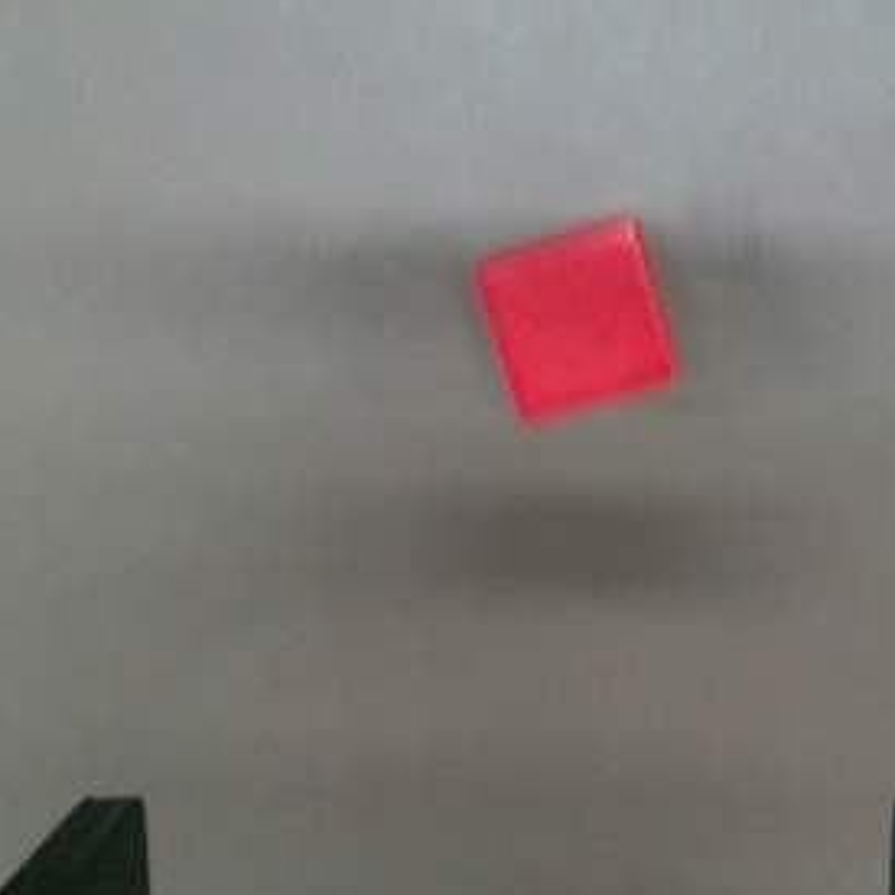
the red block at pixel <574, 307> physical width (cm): 5.1
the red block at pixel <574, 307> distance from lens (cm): 37.9
